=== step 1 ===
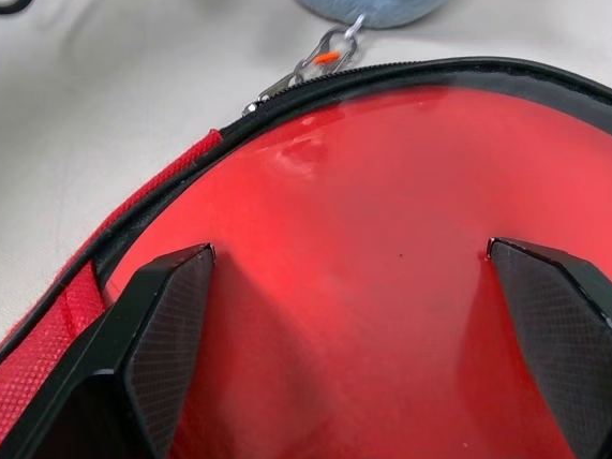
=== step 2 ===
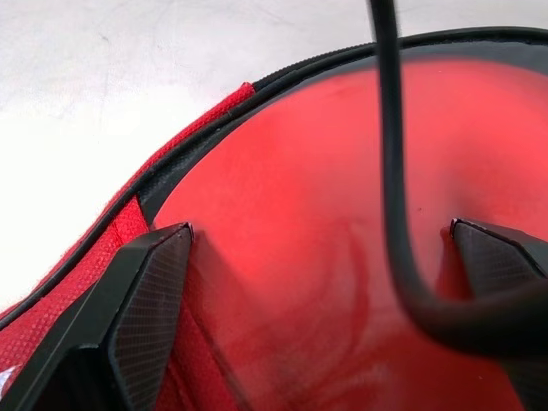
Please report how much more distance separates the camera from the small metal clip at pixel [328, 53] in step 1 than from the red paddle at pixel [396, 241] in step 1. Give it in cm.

4.9cm

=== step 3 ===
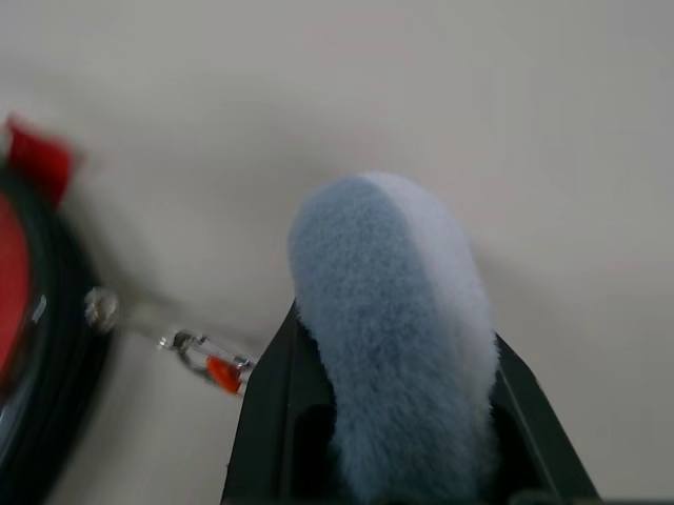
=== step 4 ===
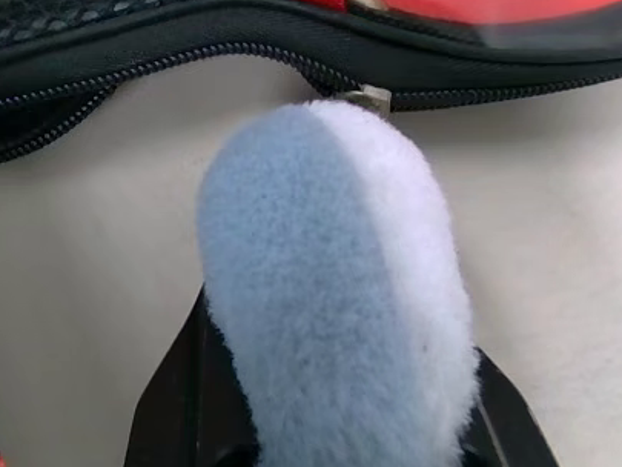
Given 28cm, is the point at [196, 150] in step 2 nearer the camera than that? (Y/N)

Y

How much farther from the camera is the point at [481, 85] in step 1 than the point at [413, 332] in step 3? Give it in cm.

7.2cm

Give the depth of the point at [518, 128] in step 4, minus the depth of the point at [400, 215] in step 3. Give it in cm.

6.5cm

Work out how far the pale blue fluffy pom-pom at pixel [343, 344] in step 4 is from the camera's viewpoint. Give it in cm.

6.1cm

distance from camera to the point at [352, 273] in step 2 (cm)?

9.8cm

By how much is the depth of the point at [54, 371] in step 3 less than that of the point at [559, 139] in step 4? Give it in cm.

2.2cm

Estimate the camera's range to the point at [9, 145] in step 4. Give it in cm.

12.3cm

